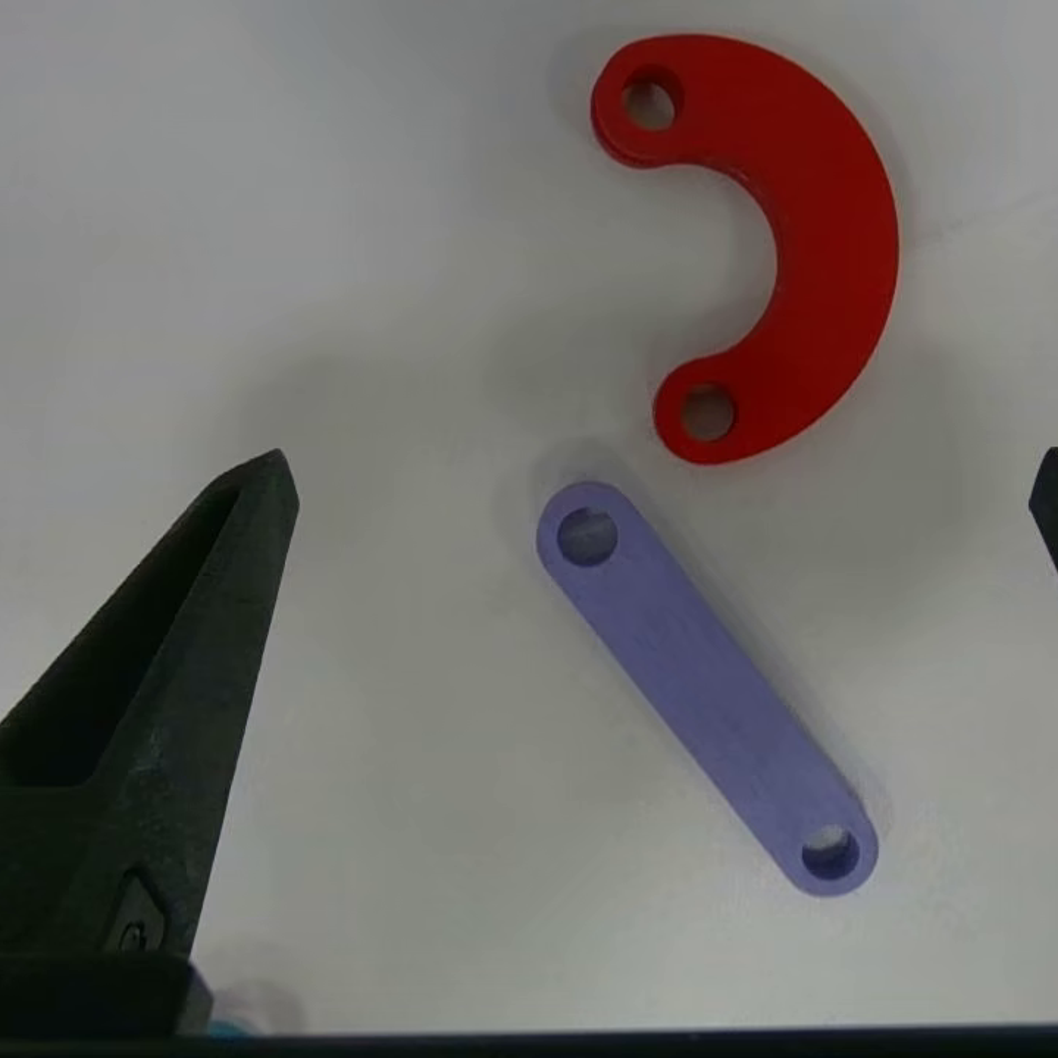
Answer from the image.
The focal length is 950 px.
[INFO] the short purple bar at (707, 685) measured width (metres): 0.019
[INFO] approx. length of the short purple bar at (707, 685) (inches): 3.4
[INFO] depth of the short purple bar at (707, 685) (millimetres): 163
